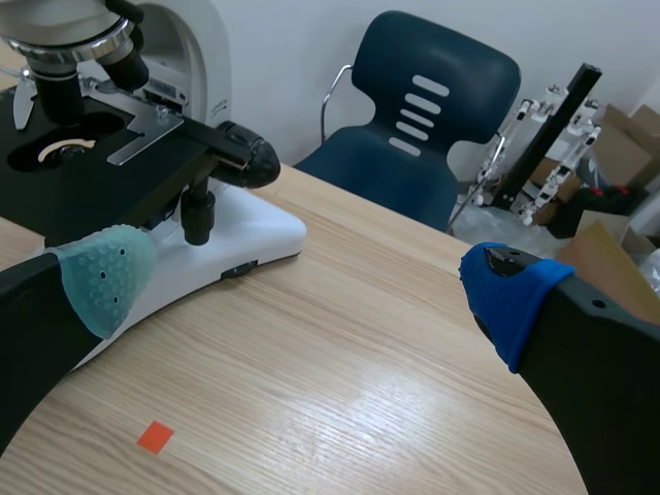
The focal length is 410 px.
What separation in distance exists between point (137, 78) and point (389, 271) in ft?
1.121

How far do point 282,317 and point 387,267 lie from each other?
15.3cm

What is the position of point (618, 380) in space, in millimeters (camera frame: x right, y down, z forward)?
(48, 23, 68)

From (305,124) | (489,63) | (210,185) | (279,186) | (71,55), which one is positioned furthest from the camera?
(305,124)

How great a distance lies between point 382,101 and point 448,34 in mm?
256

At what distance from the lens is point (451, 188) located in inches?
47.79

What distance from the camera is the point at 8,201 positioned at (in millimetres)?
205

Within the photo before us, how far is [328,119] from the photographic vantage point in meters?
1.297

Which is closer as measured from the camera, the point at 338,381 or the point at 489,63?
the point at 338,381

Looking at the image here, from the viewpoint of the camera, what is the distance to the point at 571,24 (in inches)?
50.92

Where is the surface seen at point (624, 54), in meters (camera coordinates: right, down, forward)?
(1.018, -0.677, 1.407)

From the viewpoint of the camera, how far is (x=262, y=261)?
43.3 centimetres

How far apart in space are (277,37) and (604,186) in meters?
1.584

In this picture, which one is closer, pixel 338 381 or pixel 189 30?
pixel 189 30

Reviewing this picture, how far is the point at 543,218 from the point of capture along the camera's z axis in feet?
6.253

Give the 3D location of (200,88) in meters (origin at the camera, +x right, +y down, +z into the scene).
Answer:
(-0.107, -0.124, 0.316)

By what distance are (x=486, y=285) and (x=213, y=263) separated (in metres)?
0.318

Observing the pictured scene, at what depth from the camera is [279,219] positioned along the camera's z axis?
43.8cm

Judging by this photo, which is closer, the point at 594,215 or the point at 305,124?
the point at 305,124

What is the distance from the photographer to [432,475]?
34.1 cm

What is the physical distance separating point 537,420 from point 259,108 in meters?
1.190

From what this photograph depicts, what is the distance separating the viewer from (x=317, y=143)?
137.5 cm

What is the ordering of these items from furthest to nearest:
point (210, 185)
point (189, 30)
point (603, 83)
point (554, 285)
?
1. point (603, 83)
2. point (210, 185)
3. point (189, 30)
4. point (554, 285)
